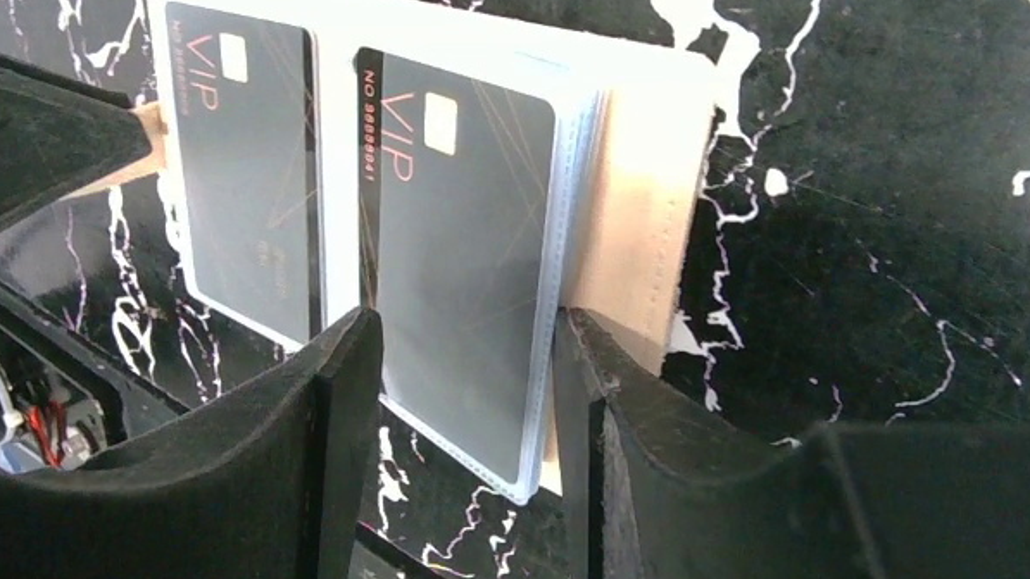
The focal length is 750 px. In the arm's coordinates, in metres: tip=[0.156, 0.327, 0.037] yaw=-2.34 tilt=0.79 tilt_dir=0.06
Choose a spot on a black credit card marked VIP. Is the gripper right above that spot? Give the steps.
Black credit card marked VIP: at (238, 56)
Going straight down, the gripper lands at: (493, 304)
Gap right in the image ≈ -0.076 m
Gap up in the image ≈ 0.046 m
Image right, in the arm's axes = (cos(yaw), sin(yaw)) = (cos(-2.34), sin(-2.34)) = (-0.696, -0.718)
Image up, in the arm's axes = (-sin(yaw), cos(yaw)) = (0.718, -0.696)
Move = gap right · image right + gap up · image up = -0.076 · (-0.696, -0.718) + 0.046 · (0.718, -0.696) = (0.086, 0.023) m
Target = tip + move = (0.156, 0.327) + (0.086, 0.023) = (0.242, 0.350) m
Distance to move = √(0.086² + 0.023²) = 0.089 m
Lined up (within 0.02 m)? 0.089 ≥ 0.02, so no
